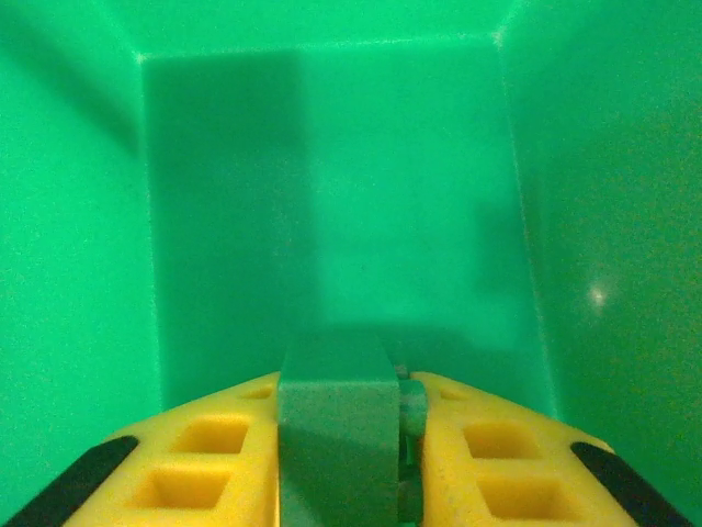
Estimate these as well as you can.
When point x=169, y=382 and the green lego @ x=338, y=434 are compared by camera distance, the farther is point x=169, y=382.
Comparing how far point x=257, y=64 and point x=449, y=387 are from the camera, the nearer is point x=449, y=387.
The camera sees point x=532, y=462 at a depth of 6.0 centimetres.
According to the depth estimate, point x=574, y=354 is 10.4 centimetres from the camera.
